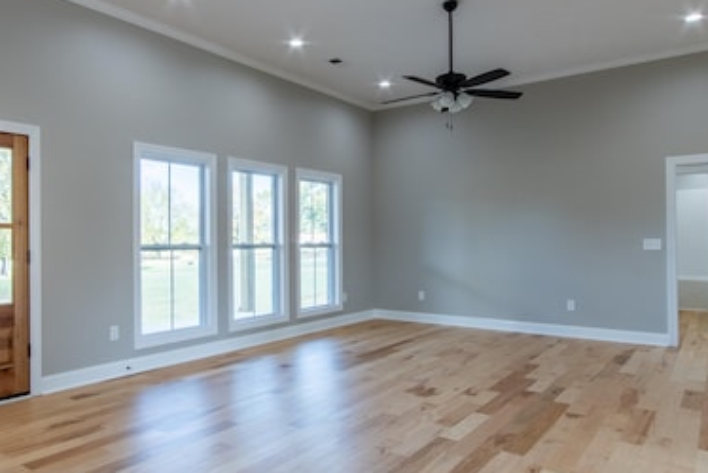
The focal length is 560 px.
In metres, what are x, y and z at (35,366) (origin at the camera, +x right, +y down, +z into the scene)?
(-2.56, 1.04, 4.23)

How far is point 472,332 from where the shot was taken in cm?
754

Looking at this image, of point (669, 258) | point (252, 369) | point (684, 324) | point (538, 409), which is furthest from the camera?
point (684, 324)

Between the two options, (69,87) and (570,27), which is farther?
(570,27)

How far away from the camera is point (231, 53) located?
612cm

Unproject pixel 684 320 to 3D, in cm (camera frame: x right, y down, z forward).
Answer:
(489, 126, 893)

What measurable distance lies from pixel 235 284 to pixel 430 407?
9.49 ft

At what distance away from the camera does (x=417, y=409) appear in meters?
4.14

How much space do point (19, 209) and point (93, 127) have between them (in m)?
0.98

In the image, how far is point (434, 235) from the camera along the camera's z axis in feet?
27.0

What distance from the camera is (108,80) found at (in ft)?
15.8

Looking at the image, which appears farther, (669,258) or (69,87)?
(669,258)

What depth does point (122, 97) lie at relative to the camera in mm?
4937

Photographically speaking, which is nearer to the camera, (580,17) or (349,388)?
(349,388)

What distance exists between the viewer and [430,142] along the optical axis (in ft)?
27.1

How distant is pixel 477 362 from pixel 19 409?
4122 mm

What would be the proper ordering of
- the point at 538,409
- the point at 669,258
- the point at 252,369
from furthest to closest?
the point at 669,258
the point at 252,369
the point at 538,409

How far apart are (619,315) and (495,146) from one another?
259 cm

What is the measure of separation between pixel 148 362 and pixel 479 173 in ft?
16.4

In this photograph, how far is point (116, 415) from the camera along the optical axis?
12.5 feet

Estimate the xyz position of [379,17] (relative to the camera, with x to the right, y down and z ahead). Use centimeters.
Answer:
(22, -209, 534)

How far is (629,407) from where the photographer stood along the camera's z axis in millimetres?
4353

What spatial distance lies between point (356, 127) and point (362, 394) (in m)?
4.87
